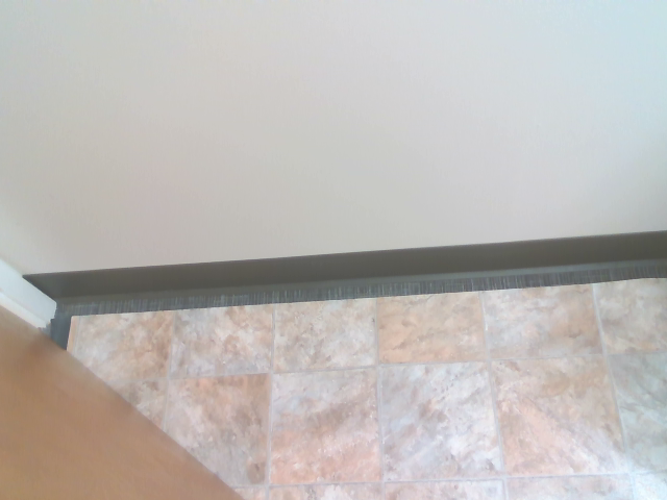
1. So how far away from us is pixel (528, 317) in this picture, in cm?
It's 117.4 cm away.
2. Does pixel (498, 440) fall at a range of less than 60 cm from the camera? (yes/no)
no
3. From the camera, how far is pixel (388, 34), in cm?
Roughly 73.4 cm.
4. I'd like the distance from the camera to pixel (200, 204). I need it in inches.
Pixel (200, 204) sits about 40.4 in away.
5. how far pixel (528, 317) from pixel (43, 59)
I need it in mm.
Straight line: 892 mm.
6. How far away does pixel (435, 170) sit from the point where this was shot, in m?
It's roughly 0.956 m from the lens.
